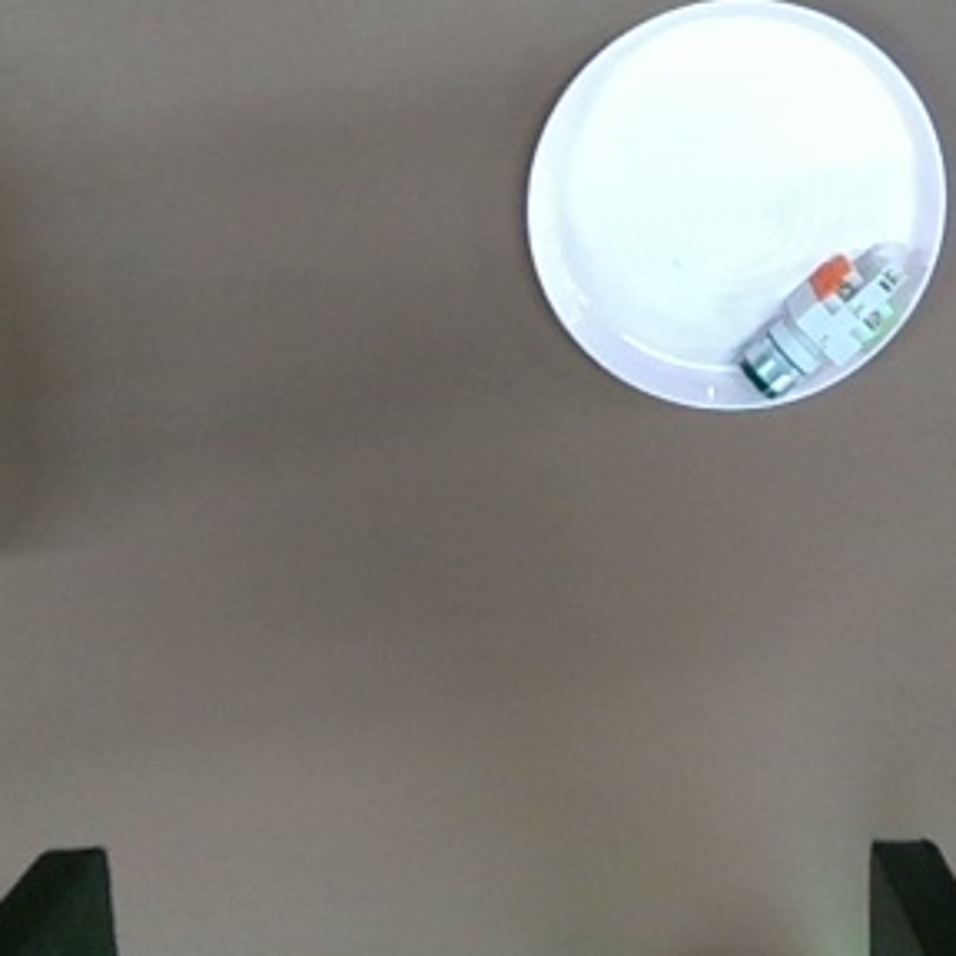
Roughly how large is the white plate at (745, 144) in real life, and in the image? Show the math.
Actual size ≈ 18.4 cm
Edges: (529, 204), (944, 204)
Size in the image = 944 - 529 = 415 px
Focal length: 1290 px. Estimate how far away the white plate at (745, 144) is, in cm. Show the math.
Depth = focal length * actual size / size in the image = 1290 * 18.4 / 415 = 57.2 cm
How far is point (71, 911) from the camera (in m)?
0.135
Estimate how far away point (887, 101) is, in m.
0.562
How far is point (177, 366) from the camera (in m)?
0.623
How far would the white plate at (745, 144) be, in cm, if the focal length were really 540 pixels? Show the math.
Depth = focal length * actual size / size in the image = 540 * 18.4 / 415 = 23.9 cm
